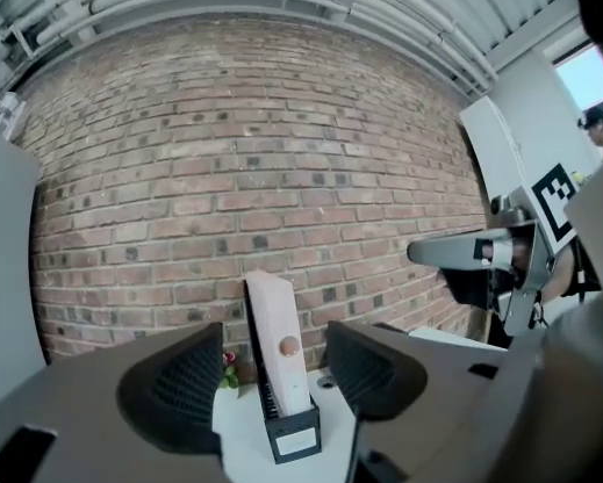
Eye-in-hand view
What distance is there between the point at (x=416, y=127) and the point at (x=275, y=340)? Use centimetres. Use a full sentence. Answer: The Euclidean distance from the point at (x=416, y=127) to the point at (x=275, y=340) measures 111.4 cm.
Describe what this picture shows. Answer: A wide-angle view from a gripper shows its dark-padded fingers around a pale pink object with a round brown spot, standing in a black holder with a white label, in front of a brick wall.
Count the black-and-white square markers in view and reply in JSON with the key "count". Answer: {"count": 1}
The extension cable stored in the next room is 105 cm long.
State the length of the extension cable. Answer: 105 cm
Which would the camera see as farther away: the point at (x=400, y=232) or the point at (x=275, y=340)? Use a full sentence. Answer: Given the point at (x=400, y=232) and the point at (x=275, y=340), the farther one from the lens is the point at (x=400, y=232).
